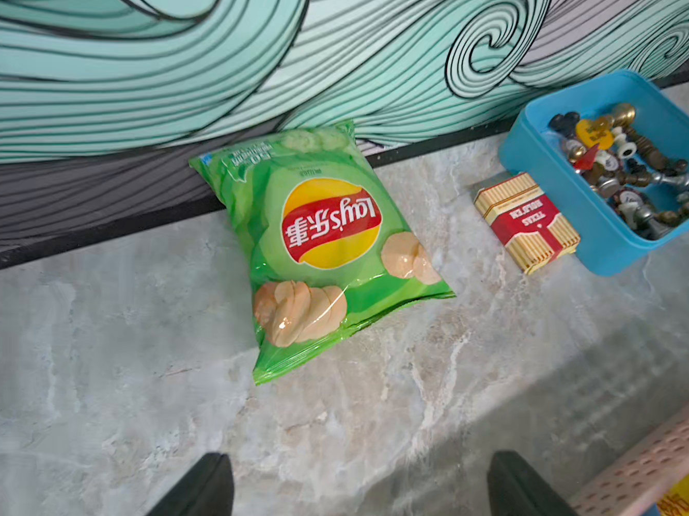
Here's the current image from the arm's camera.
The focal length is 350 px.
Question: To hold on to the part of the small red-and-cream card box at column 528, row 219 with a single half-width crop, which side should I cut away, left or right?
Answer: left

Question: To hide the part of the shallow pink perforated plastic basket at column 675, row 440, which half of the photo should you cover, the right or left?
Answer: right

